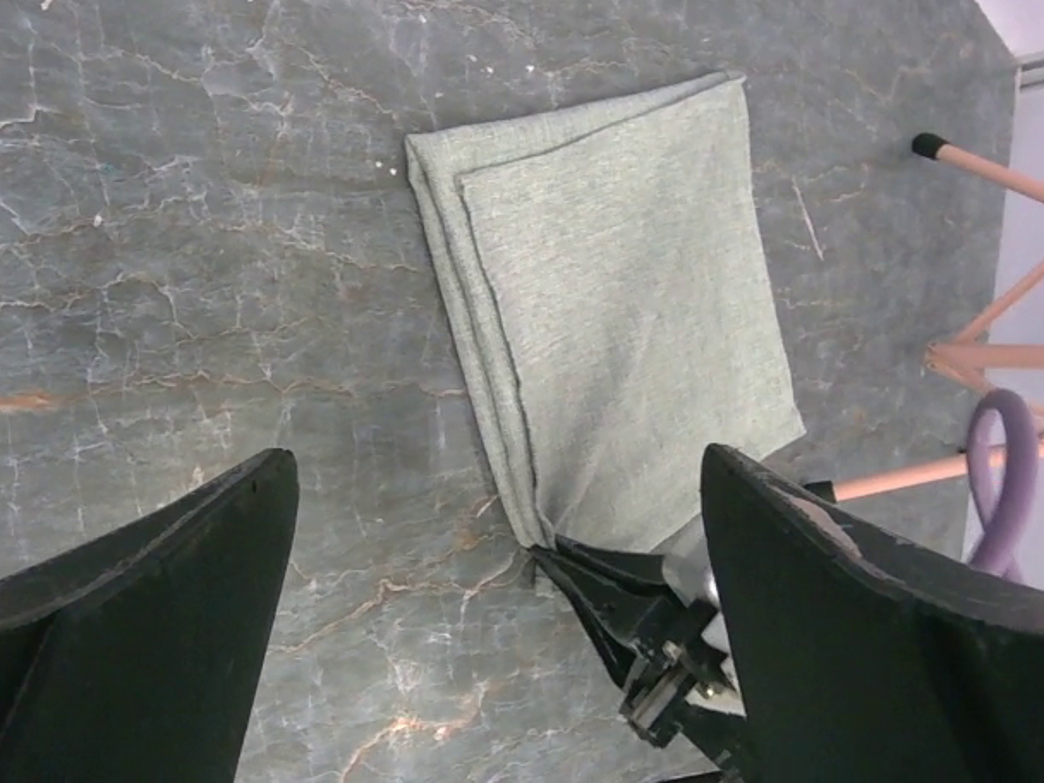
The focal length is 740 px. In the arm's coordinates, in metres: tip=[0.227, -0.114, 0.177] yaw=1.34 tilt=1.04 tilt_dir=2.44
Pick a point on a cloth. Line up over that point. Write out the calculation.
Cloth: pixel (586, 203)
Going straight down, the gripper lands at: (220, 420)
Offset right in the picture: about 0.191 m
Offset up in the picture: about 0.108 m
Picture right, in the arm's axes = (cos(yaw), sin(yaw)) = (cos(1.34), sin(1.34)) = (0.229, 0.973)
Picture up, in the arm's axes = (-sin(yaw), cos(yaw)) = (-0.973, 0.229)
Move = offset right * picture right + offset up * picture up = 0.191 * (0.229, 0.973) + 0.108 * (-0.973, 0.229) = (-0.061, 0.211) m
Target = tip + move = (0.227, -0.114) + (-0.061, 0.211) = (0.166, 0.097) m
Length of the move = sqrt((-0.061)^2 + 0.211^2) = 0.220 m
Lined up before moving (within 0.02 m)? 0.220 >= 0.02, so no
